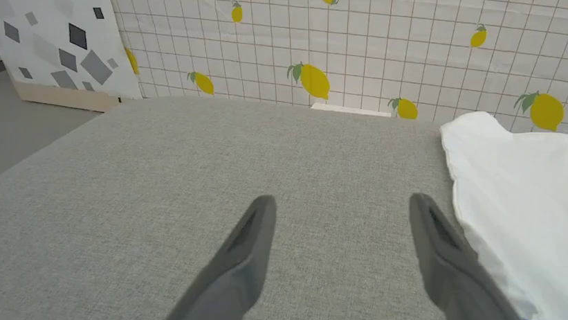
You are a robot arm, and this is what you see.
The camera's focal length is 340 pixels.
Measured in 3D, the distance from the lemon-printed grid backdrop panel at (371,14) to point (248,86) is 40.5 cm.
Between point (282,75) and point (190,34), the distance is 27.6 cm.
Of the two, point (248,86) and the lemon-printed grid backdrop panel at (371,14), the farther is point (248,86).
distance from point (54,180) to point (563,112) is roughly 99.1 cm
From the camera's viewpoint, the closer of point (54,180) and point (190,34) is point (54,180).
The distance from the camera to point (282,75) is 97.0 cm.
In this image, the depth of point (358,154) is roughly 33.0 cm.
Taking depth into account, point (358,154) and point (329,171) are 4.2 cm apart.
